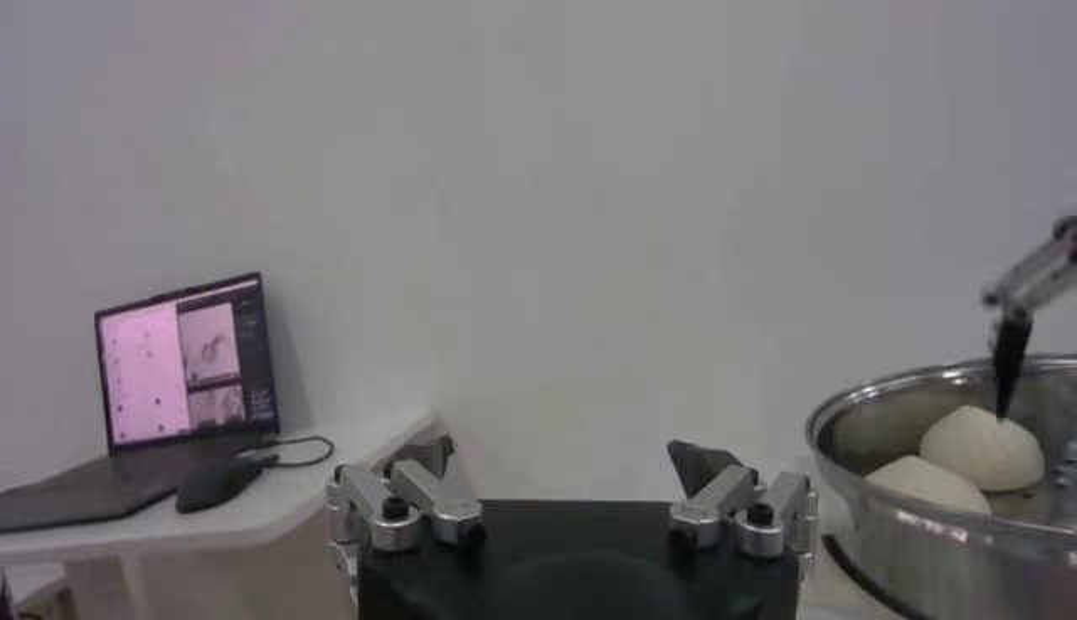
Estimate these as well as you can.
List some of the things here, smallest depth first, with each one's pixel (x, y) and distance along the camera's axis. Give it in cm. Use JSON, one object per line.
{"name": "stainless steel pot", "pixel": [1020, 560], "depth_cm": 24.0}
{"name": "white steamed bun", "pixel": [912, 475], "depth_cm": 35.0}
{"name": "white steamed bun", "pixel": [992, 454], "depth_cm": 39.5}
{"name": "black computer mouse", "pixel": [211, 486], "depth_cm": 58.6}
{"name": "black laptop", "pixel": [187, 383], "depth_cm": 89.2}

